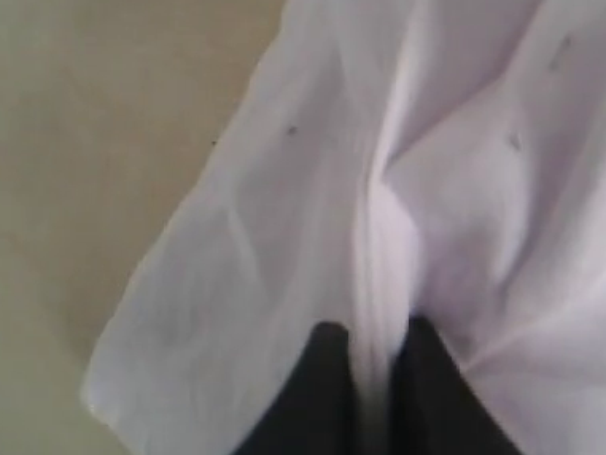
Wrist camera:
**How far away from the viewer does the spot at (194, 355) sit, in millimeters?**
332 millimeters

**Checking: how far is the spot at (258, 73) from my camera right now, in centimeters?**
33.5 centimeters

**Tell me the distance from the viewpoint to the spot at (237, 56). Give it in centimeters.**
34.8 centimeters

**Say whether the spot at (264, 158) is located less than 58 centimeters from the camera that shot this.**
Yes

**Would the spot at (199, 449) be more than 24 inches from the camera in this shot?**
No

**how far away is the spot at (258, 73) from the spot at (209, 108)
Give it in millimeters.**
33 millimeters

